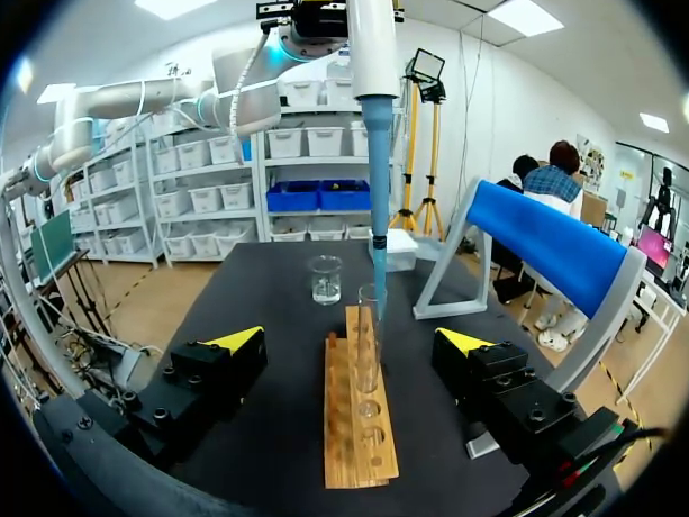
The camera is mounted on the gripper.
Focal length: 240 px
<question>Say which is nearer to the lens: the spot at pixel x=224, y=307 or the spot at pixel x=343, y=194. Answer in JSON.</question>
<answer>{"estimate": "spot at pixel x=224, y=307"}</answer>
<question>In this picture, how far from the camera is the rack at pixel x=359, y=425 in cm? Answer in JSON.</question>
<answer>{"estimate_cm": 17.9}</answer>
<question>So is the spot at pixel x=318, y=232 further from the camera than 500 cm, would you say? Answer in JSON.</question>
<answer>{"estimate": false}</answer>
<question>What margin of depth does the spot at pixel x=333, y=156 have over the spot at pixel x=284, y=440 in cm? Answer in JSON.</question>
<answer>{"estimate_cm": 151.4}</answer>
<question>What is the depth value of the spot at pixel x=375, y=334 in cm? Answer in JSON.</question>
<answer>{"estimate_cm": 17.5}</answer>
